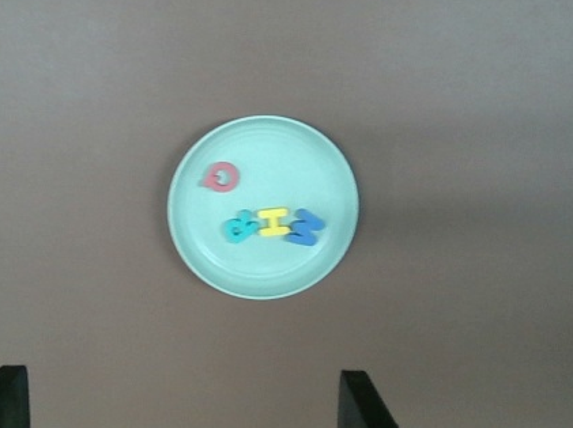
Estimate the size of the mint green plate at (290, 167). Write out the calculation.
Real size ~ 20.1 cm
Edge pixels: (168, 207), (358, 207)
Apparent size = 358 - 168 = 190 px
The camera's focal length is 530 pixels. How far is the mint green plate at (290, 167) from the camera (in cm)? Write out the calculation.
Depth = focal length * real size / apparent size = 530 * 20.1 / 190 = 56.1 cm
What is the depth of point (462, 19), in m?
0.55
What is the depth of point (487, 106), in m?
0.56
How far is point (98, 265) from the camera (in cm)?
59.4
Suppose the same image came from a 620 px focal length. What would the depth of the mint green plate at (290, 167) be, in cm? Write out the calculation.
Depth = focal length * real size / apparent size = 620 * 20.1 / 190 = 65.6 cm
